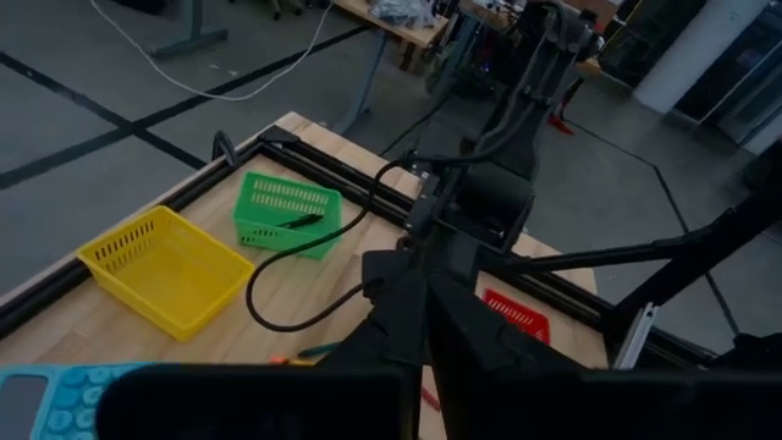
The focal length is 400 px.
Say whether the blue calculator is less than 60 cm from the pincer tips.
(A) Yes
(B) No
(A) Yes
